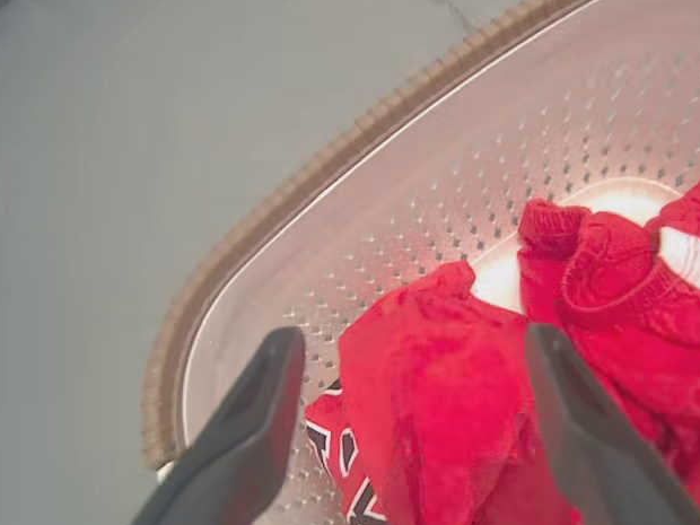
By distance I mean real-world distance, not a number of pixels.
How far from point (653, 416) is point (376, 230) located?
148mm

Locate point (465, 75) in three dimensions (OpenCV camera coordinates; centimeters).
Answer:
(4.5, -7.3, 21.2)

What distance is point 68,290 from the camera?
0.461 meters

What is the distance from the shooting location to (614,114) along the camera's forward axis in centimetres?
25.7

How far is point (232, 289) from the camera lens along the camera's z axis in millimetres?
229

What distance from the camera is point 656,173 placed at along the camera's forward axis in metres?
0.287

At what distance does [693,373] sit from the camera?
0.223 m

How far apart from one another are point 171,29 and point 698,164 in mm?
439

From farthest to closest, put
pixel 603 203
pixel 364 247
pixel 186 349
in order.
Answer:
pixel 603 203, pixel 364 247, pixel 186 349

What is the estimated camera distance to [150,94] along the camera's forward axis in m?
0.492

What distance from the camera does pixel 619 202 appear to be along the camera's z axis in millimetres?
311

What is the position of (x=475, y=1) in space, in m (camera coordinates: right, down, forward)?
(0.095, -0.198, 0.412)

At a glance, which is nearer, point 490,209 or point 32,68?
point 490,209

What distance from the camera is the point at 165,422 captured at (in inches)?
8.11

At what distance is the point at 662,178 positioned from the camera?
28.7 centimetres

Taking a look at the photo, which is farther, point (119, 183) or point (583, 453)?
point (119, 183)

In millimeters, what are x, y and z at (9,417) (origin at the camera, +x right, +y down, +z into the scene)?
(-254, 116, 447)

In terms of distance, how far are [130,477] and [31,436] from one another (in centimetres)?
9.3

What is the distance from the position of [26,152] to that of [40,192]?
0.045m

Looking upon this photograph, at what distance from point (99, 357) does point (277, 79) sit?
0.822 feet

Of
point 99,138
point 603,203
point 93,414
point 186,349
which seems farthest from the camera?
point 99,138

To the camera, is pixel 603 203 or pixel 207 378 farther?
pixel 603 203

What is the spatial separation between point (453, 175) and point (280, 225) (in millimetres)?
83
